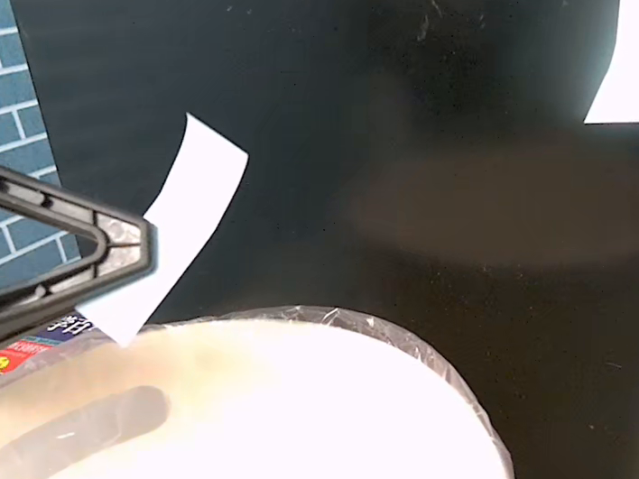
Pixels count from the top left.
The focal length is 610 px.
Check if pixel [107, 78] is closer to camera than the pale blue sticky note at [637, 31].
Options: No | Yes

No

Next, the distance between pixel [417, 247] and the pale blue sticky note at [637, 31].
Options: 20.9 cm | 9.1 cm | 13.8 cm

13.8 cm

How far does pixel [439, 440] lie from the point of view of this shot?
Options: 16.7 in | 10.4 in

10.4 in

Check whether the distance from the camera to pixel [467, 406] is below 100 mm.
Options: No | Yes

No

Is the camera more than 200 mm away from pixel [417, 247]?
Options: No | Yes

Yes

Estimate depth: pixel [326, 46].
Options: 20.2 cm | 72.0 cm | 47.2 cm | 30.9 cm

30.9 cm

